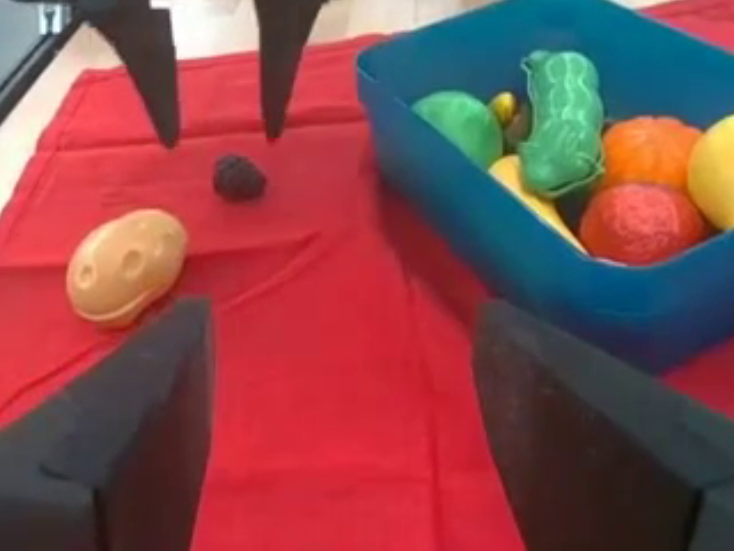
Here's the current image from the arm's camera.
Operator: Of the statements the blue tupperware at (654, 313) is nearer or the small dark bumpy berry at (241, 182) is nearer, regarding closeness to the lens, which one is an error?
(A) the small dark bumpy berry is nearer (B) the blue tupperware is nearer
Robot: A
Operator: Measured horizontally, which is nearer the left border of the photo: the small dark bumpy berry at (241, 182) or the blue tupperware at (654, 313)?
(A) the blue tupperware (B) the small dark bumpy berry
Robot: B
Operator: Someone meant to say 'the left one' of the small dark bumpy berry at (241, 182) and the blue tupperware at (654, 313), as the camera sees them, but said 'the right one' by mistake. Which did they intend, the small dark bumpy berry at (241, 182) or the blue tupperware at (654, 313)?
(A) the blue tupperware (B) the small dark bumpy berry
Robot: B
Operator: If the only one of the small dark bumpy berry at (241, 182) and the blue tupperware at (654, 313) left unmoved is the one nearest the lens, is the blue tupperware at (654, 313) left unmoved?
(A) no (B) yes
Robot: B
